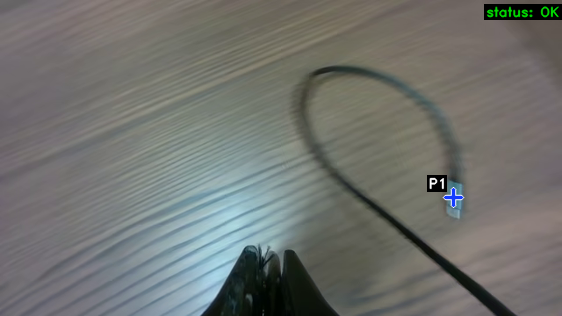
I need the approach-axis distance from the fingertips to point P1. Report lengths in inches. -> 5.1
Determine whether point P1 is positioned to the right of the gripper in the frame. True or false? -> True.
